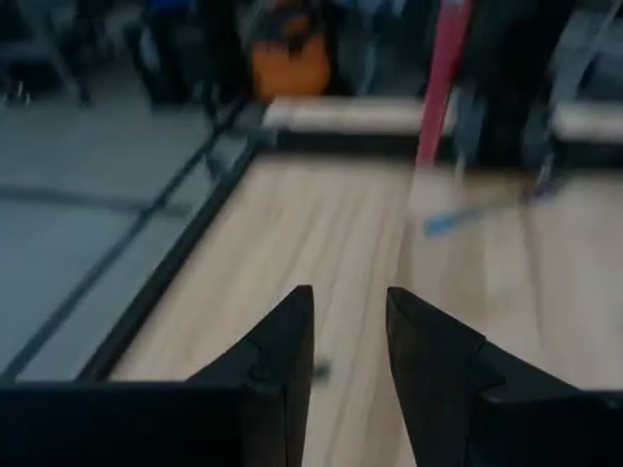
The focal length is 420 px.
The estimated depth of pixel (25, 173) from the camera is 2.48 m.
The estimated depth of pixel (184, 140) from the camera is 2.52 m.
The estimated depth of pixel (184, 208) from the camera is 2.01 m.
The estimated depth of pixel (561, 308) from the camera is 0.39 m.
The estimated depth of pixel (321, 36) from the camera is 2.44 m.
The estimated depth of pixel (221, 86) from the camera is 2.70 m.
